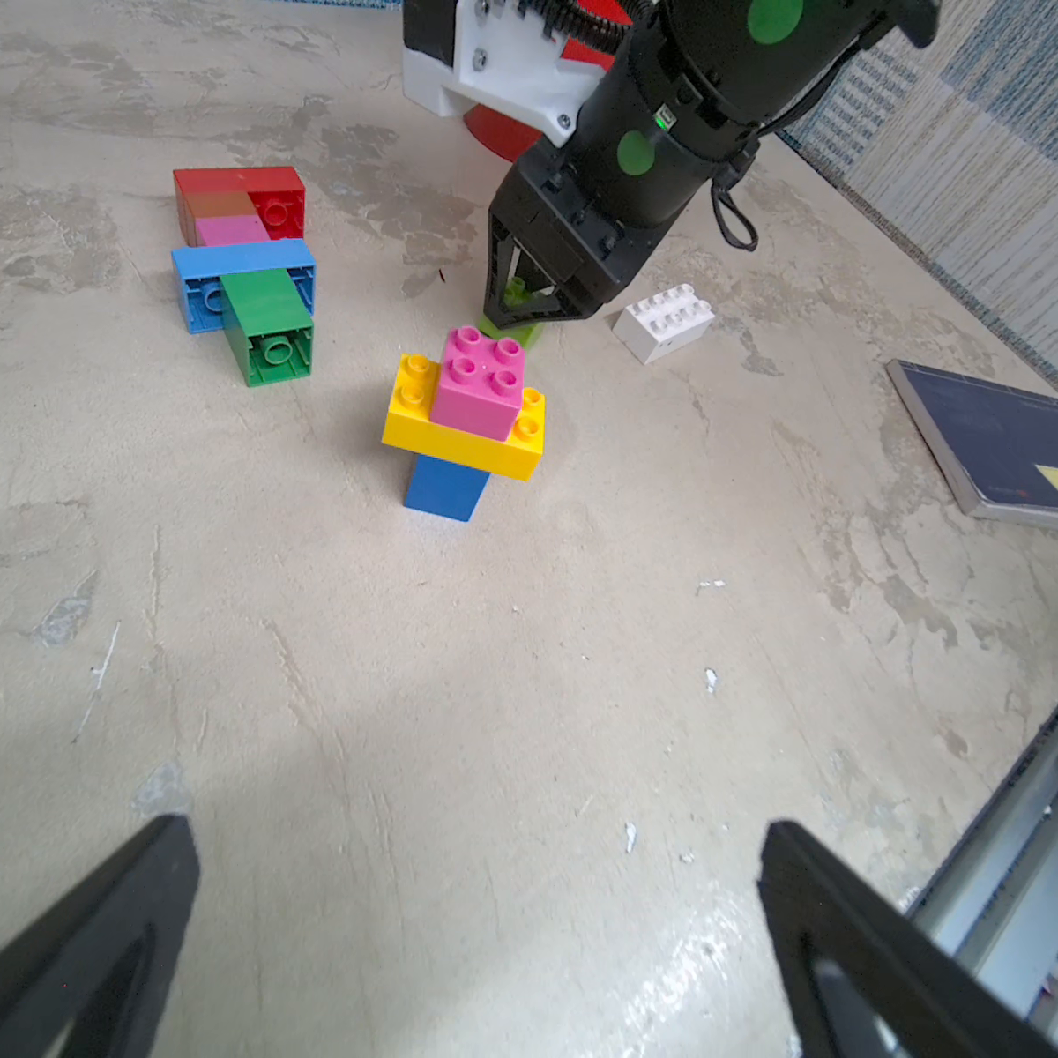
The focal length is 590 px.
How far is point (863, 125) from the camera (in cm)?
63.7
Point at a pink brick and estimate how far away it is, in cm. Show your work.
Pixel: (479, 394)
Endpoints: (469, 431), (493, 339)
Size in pixels = √((493 - 469)² + (431 - 339)²) = 95 px
Real size ≈ 3.5 cm
Depth = focal length × real size / size in pixels = 590 × 3.5 / 95 = 21.7 cm
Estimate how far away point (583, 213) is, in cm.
24.7
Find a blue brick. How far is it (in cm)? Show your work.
Pixel: (450, 487)
Endpoints: (411, 480), (479, 498)
Size in pixels = √((479 - 411)² + (498 - 480)²) = 70 px
Real size ≈ 3.0 cm
Depth = focal length × real size / size in pixels = 590 × 3.0 / 70 = 25.3 cm
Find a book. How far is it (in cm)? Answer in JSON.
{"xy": [1031, 468], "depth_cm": 41.3}
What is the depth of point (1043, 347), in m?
0.571
